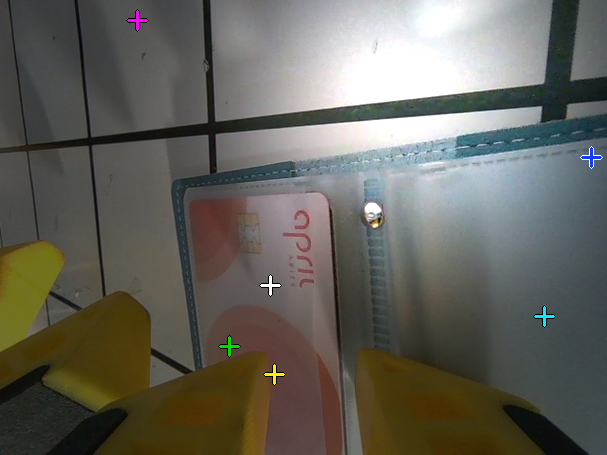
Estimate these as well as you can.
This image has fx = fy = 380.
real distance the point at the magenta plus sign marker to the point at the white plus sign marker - 12.1 cm
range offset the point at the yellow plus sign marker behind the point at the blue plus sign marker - 5.2 cm
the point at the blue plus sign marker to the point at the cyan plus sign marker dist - 3.1 cm
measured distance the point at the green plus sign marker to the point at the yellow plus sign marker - 2.0 cm
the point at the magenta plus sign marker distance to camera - 14.9 cm
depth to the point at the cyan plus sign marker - 7.3 cm
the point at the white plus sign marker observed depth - 11.2 cm
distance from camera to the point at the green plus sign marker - 12.8 cm
